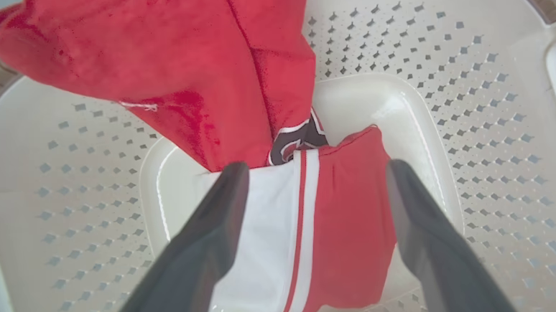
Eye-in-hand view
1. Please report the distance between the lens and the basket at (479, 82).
around 0.229m
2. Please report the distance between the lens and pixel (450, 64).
around 0.239m
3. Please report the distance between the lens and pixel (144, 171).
around 0.272m
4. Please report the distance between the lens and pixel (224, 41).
around 0.151m
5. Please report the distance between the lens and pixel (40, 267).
around 0.191m
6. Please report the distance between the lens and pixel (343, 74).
around 0.282m
